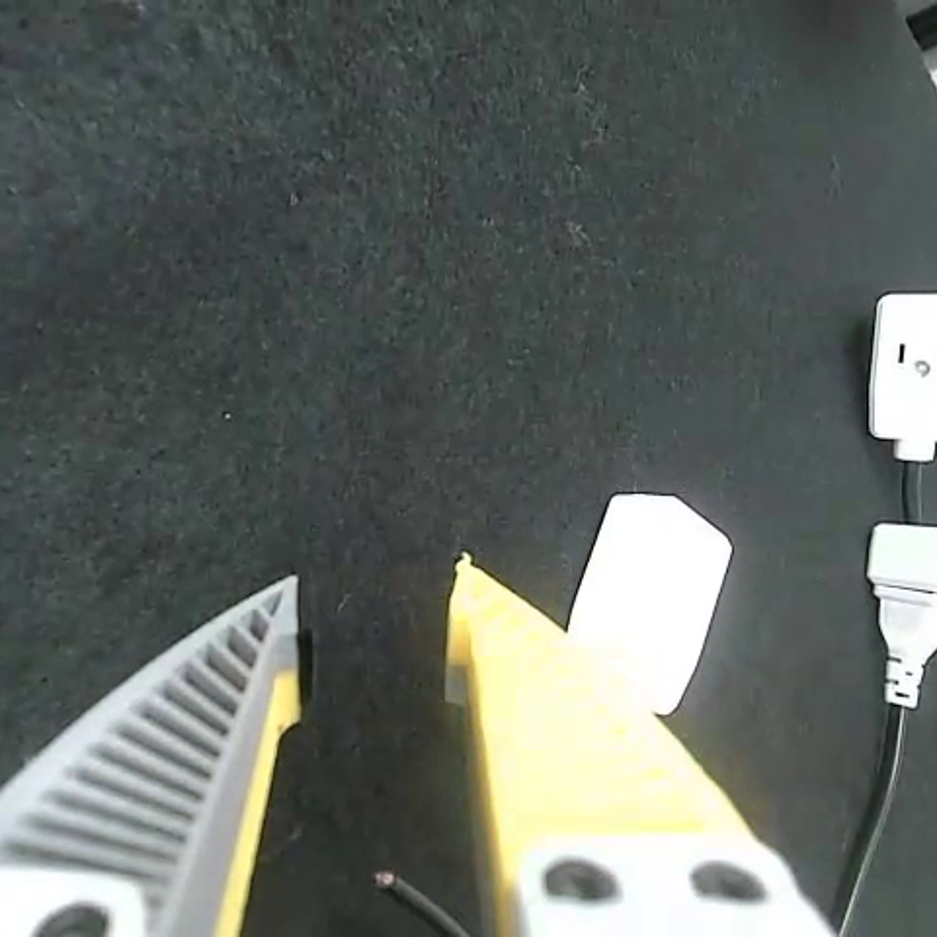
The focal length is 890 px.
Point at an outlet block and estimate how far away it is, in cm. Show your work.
Position in the image: (926, 381)
Edge pixels: (914, 459), (931, 294)
Size in the image = √((931 - 914)² + (459 - 294)²) = 166 px
Actual size ≈ 5.5 cm
Distance from the camera = focal length · actual size / size in the image = 890 · 5.5 / 166 = 29.5 cm
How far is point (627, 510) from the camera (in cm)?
22.2
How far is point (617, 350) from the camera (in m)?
0.241
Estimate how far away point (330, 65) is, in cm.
19.9
